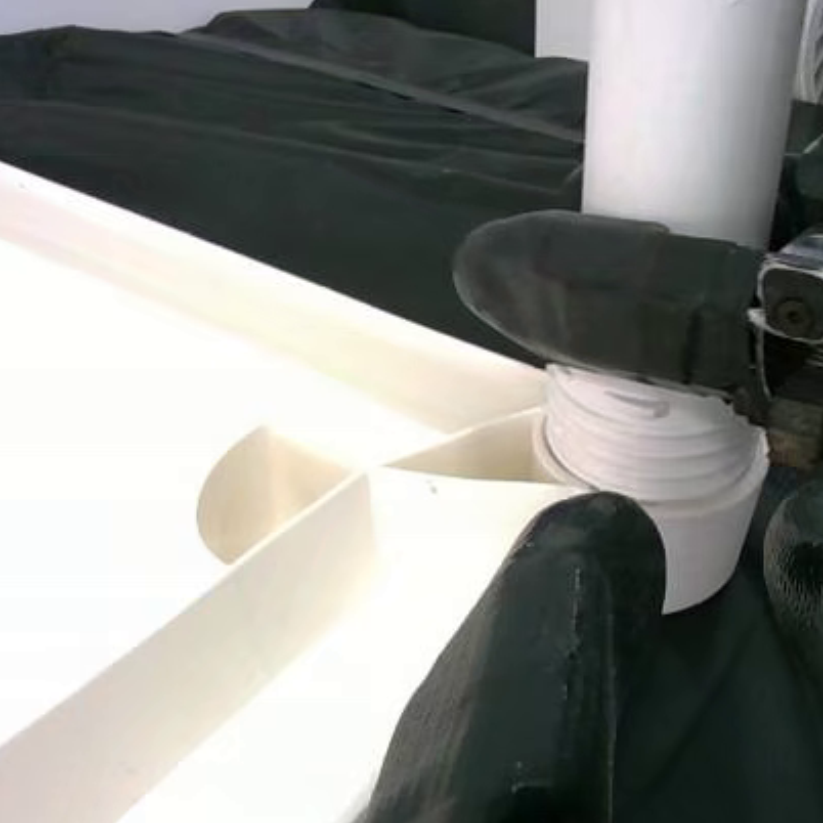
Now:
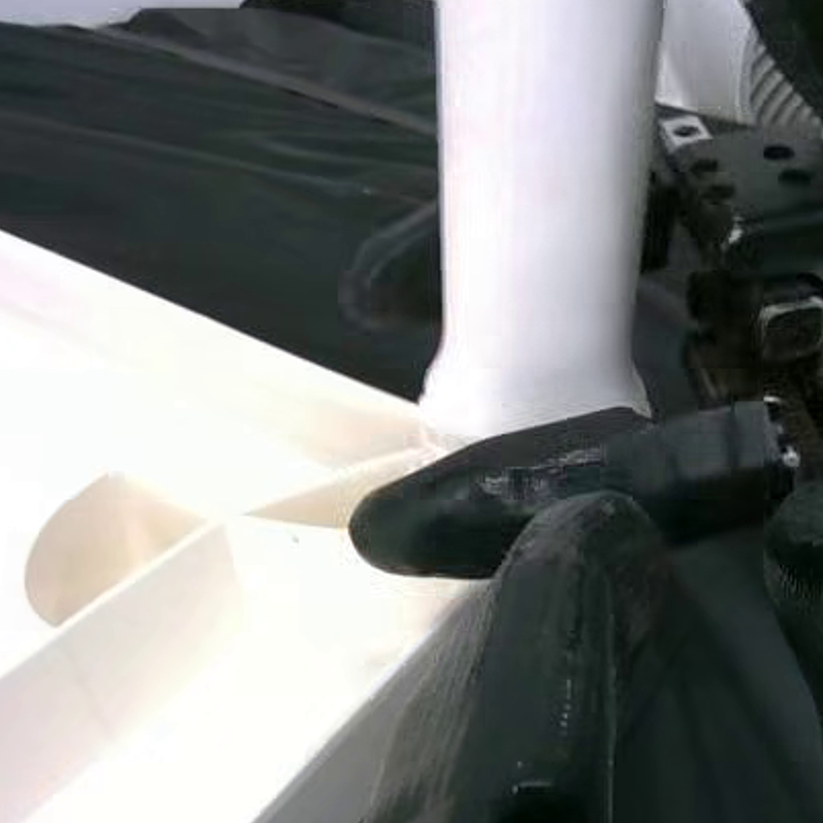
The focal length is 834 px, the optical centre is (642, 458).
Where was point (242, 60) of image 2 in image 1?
[317, 57]
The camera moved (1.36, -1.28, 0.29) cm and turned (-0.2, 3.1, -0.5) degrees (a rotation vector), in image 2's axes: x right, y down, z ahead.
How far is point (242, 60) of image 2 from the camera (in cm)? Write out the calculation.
Match in image 1: (317, 57)
Lens distortion: small
With the camera's turn undone = (317, 57) rotated by (0.2, -3.1, 0.5) degrees = (267, 41)
Shift in x = 267 - 242 = 25 px
Pixels from centre = 267 - 642 = -375 px
Depth = (focal length × move right - pixels from centre × move ahead) / shift = (834 × 1.36 - (-375) × 0.29) / 25 = (1134.24 - (-108.75)) / 25 = 1242.99 / 25 = 49.7 cm
